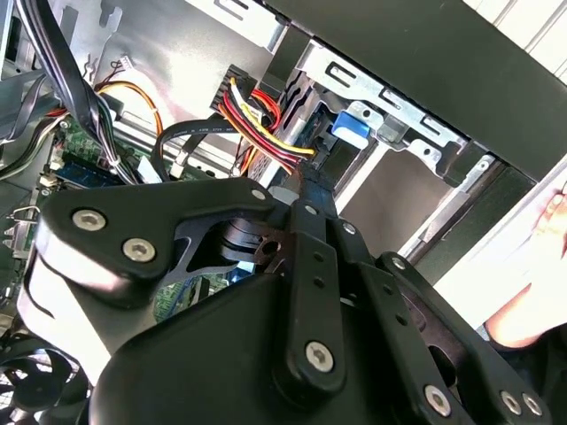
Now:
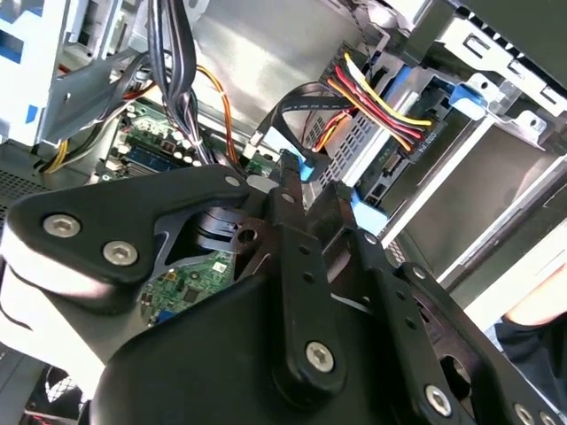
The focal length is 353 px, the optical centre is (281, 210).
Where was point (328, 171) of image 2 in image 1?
hidden
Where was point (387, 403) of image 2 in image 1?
on the gripper
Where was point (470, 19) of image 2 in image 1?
[329, 48]
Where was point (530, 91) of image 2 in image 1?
[409, 121]
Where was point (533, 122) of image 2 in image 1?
[427, 151]
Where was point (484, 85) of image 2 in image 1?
[366, 113]
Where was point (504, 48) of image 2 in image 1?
[372, 77]
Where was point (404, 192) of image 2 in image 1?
hidden
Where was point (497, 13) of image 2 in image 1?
[353, 42]
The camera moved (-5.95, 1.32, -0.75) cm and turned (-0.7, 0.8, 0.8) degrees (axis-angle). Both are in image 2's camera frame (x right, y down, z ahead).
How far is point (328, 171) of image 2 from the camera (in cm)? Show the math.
Match in image 1: hidden, so can't triangulate
Estimated depth ~ 23.3 cm
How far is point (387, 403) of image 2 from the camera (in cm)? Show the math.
Match in image 1: it moves with the camera, so can't triangulate
Estimated depth ~ 6.9 cm
